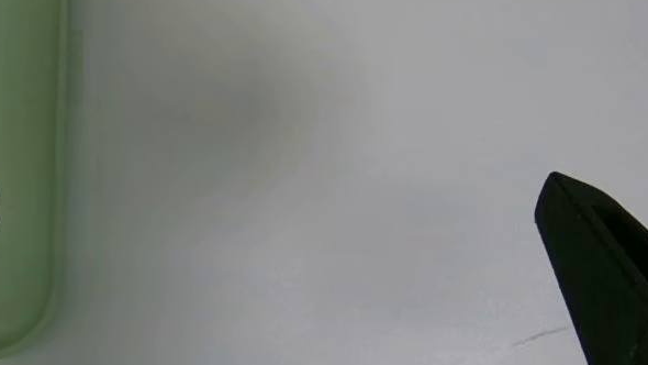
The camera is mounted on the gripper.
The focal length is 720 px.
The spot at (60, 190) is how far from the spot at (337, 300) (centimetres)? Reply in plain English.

Just about 12.6 cm.

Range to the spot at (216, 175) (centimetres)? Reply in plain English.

That's 29.7 cm.

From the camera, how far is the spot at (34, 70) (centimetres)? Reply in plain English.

Looks like 29.2 cm.

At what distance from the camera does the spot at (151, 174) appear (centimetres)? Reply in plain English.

It's roughly 29.5 cm from the lens.

